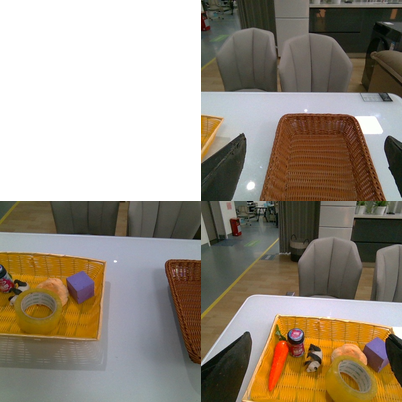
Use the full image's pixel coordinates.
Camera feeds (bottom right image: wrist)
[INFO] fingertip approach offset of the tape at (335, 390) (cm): 13.6
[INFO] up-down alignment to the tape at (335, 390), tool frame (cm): down by 26.9
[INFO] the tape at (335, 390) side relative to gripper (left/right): right
